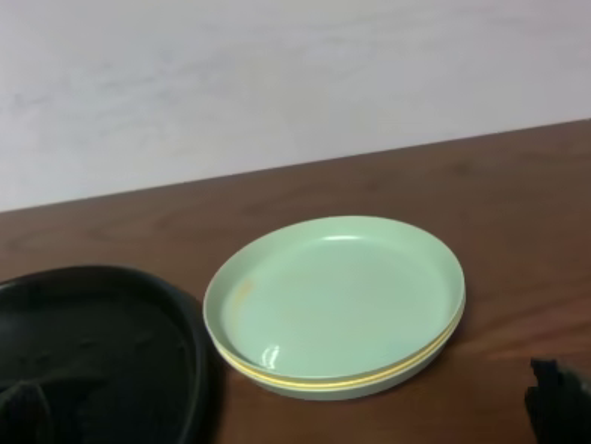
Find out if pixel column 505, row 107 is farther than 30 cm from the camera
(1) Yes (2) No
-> (1)
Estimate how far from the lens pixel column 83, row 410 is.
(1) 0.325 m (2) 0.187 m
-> (1)
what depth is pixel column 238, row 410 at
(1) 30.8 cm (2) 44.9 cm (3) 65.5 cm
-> (1)
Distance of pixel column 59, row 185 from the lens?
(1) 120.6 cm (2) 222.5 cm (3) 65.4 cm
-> (3)
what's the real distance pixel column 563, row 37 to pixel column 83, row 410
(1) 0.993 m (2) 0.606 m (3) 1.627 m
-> (2)
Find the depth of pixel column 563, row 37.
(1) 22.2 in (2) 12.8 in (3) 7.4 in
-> (1)
